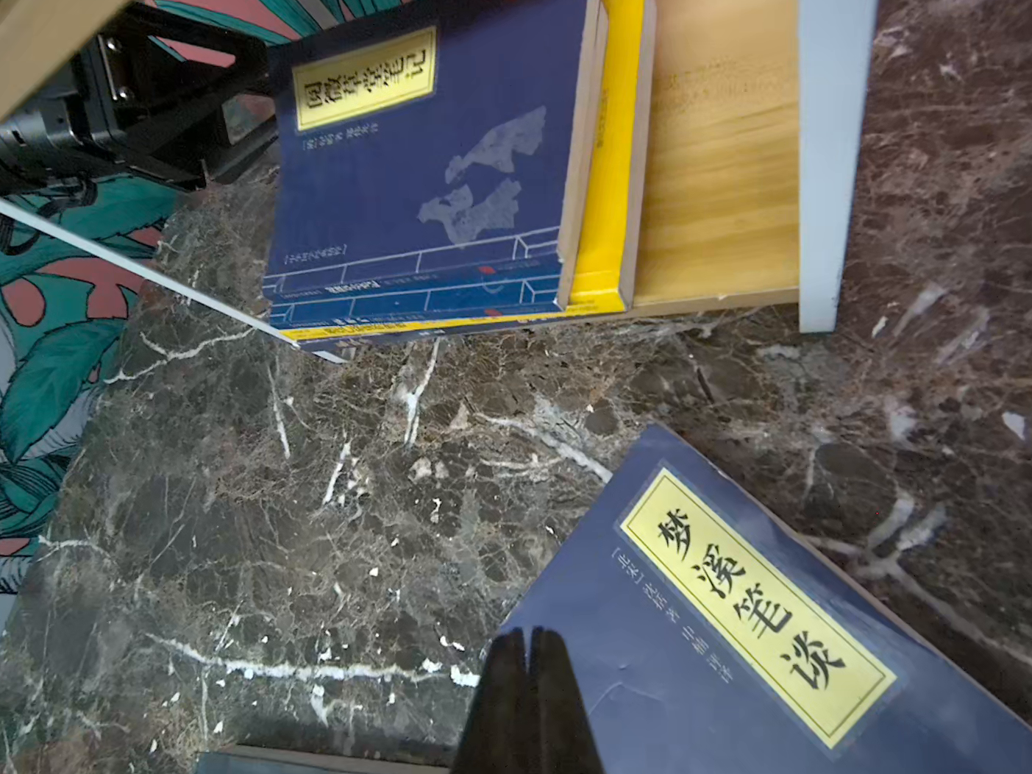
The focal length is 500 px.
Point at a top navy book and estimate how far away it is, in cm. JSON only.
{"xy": [426, 98], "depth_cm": 23.0}
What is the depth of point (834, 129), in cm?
11.0
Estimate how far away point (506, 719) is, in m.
0.068
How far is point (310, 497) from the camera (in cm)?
32.6
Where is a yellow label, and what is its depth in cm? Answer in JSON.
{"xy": [814, 663], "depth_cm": 16.3}
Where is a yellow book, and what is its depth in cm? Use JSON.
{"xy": [603, 285], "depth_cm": 18.4}
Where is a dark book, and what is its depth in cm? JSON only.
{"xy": [240, 773], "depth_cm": 26.0}
